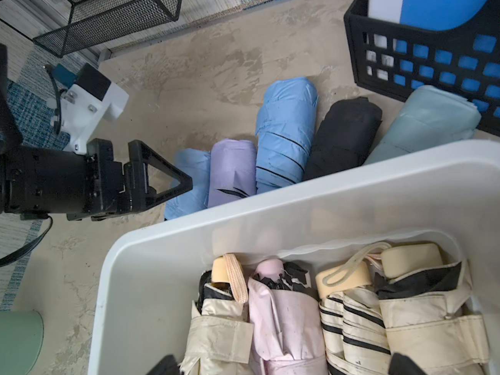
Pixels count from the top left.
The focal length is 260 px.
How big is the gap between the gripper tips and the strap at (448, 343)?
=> 0.153m
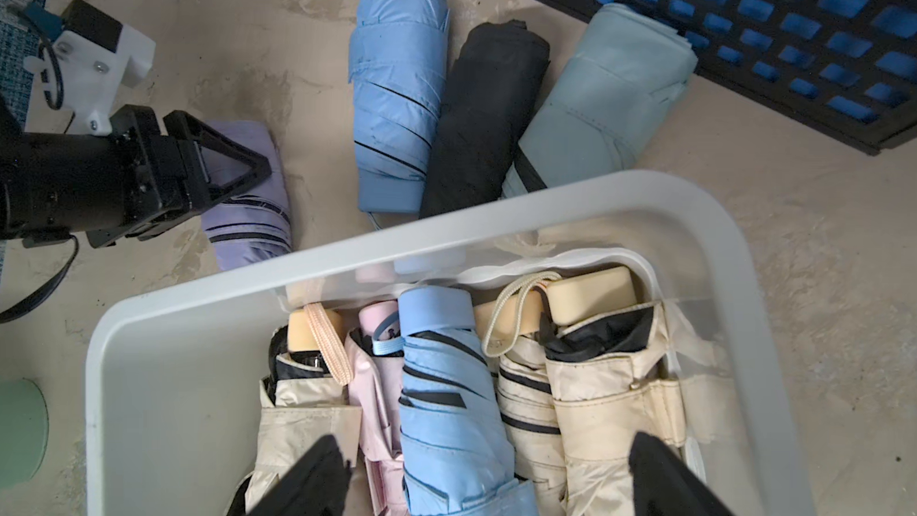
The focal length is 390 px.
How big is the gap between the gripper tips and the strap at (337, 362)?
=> 0.165m
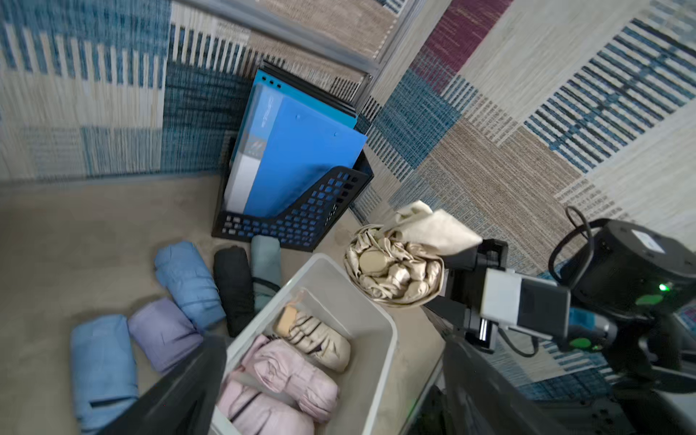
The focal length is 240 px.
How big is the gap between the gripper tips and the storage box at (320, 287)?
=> 0.421m
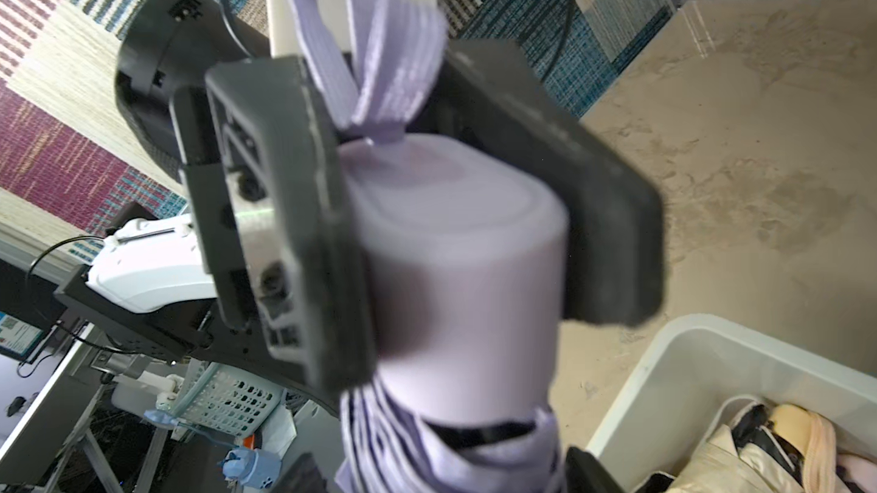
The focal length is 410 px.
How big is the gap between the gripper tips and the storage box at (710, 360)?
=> 0.280m
